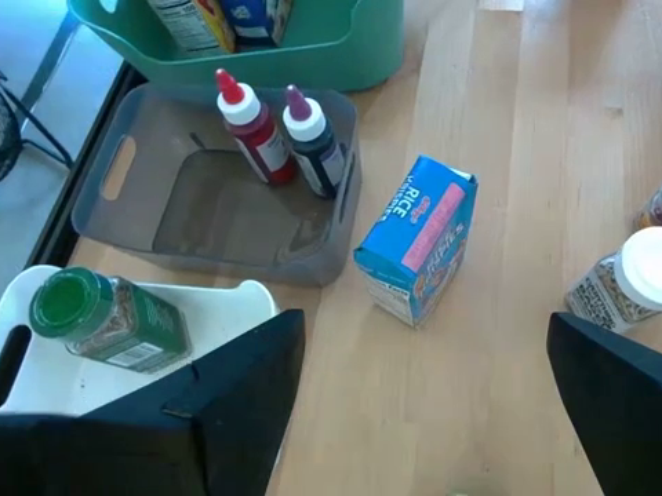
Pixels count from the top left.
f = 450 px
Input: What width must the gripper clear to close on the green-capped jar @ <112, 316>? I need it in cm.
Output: 5.8 cm.
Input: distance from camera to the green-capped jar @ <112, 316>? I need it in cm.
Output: 27.3 cm.
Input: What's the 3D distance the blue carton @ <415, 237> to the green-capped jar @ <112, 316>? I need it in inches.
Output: 7.6 in.
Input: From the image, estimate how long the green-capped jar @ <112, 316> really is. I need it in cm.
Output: 10.8 cm.
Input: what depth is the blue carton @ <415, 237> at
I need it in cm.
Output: 23.7 cm.
